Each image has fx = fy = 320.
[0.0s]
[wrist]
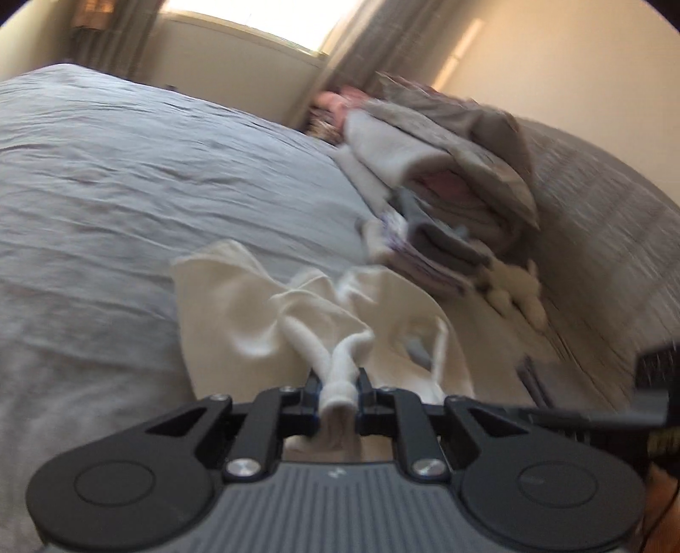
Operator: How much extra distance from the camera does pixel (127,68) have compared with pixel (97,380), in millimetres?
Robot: 1228mm
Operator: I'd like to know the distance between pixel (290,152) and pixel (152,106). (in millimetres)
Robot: 505mm
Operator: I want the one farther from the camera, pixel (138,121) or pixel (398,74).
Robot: pixel (398,74)
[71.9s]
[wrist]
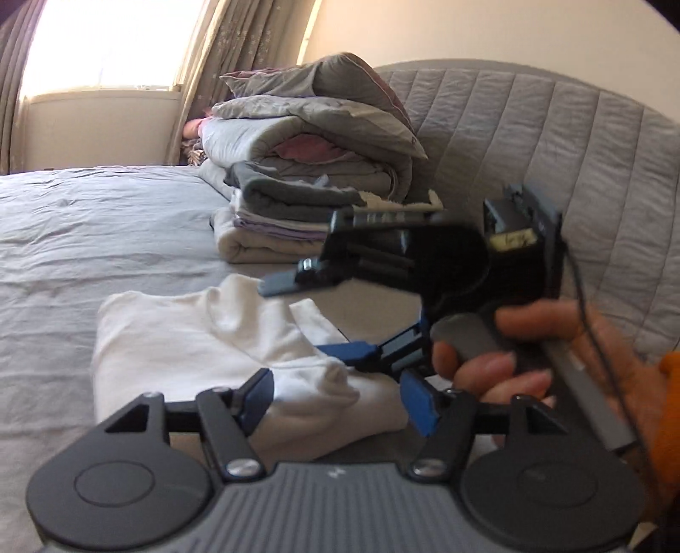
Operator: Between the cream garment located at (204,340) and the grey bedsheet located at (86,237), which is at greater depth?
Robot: the grey bedsheet
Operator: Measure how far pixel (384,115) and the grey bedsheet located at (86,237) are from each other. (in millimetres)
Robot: 705mm
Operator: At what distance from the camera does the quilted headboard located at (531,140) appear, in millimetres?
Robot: 655mm
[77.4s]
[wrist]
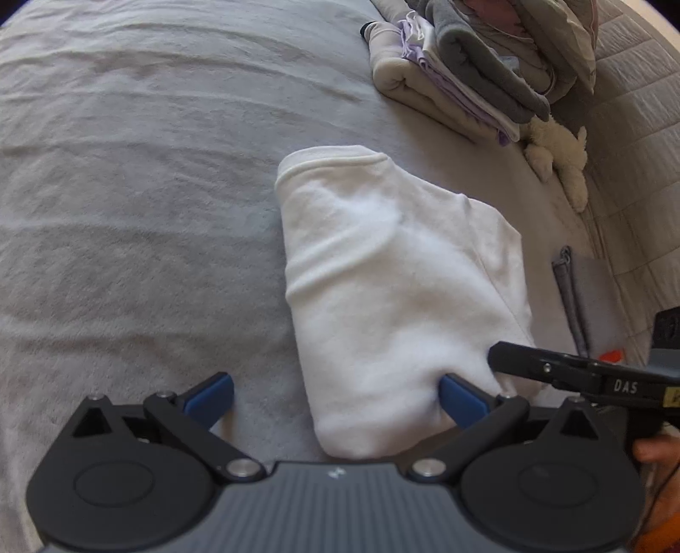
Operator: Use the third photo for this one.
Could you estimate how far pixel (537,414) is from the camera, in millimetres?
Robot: 81mm
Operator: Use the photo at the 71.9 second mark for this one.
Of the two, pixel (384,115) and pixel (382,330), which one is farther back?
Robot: pixel (384,115)
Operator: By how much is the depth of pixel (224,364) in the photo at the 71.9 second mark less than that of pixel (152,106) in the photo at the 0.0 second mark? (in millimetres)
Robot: 595mm
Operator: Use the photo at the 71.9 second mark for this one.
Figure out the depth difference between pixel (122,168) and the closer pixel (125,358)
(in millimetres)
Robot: 853mm
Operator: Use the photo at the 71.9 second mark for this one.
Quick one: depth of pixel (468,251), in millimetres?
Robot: 158mm
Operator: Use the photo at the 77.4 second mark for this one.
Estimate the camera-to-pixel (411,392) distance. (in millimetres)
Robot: 134mm
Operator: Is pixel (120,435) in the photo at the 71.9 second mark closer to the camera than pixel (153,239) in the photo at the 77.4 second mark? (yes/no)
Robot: yes
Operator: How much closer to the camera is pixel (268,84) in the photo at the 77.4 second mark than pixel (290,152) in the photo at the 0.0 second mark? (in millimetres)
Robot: 716mm
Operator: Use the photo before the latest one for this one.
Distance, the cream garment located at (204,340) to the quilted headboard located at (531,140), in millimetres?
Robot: 888mm
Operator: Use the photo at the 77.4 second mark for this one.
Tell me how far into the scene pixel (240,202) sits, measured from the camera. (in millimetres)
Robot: 170mm
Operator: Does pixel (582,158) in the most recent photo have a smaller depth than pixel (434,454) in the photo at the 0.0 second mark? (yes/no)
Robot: no
